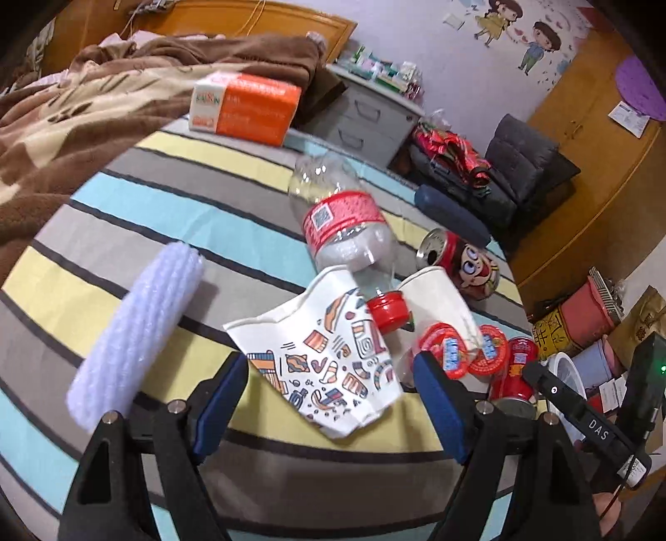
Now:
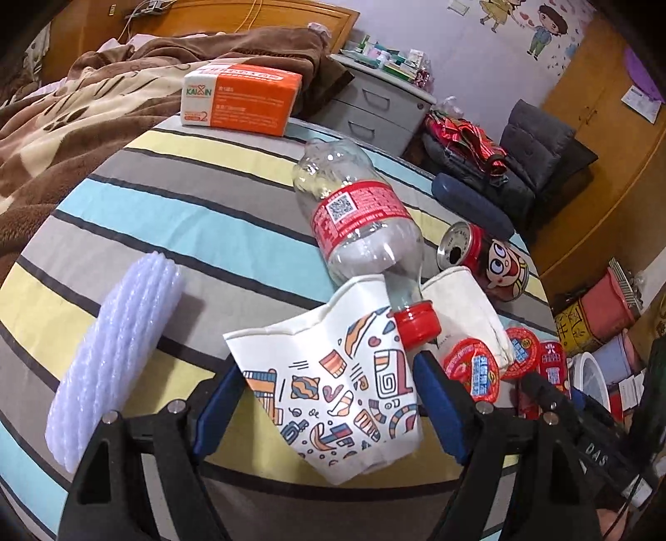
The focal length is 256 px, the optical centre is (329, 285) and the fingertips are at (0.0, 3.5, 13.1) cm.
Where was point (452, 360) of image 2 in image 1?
[426, 341]
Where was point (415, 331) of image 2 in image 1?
[387, 314]
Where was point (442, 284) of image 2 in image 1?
[419, 281]
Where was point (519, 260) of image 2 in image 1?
[491, 263]
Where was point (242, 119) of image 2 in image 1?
[246, 128]
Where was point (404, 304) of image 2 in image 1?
[378, 292]
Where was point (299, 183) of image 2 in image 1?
[294, 189]
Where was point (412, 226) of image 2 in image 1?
[387, 230]
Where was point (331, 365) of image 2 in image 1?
[314, 343]
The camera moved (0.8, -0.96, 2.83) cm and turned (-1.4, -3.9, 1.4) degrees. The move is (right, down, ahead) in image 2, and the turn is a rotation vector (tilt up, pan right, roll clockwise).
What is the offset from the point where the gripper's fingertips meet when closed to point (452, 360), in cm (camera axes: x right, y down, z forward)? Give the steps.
Same point in image 1: (426, 341)
Lens distortion: too large to triangulate
Estimated depth ≈ 11.6 cm
Right of the camera ≈ 6.3 cm
Down from the camera ≈ 3.8 cm
Offset = (right, down, depth) - fingertips = (6.3, 3.8, 11.6) - (0.0, 3.5, 13.1) = (6.3, 0.3, -1.5) cm
Between the fingers? no
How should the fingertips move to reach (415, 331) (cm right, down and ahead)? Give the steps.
Same point in image 1: (387, 314)
Lens distortion: small
Corrected for the turn = (387, 314) rotated by (1.4, 3.9, -1.4) degrees = (406, 306)
Shift in y = 306 - 331 = -25 px
Pixels from centre = 306 - 285 = 21 px
Depth = (focal length · move down - pixels from centre · move ahead) / shift = (256 · (-0.96) - 21 · 2.83) / (-25) = (-245.76 - 59.43) / (-25) = -305.19 / (-25) = 12.2 cm
Right of the camera ≈ 4.3 cm
Down from the camera ≈ 2.3 cm
Offset = (right, down, depth) - fingertips = (4.3, 2.3, 12.2) - (0.0, 3.5, 13.1) = (4.3, -1.2, -0.9) cm
Between the fingers? maybe
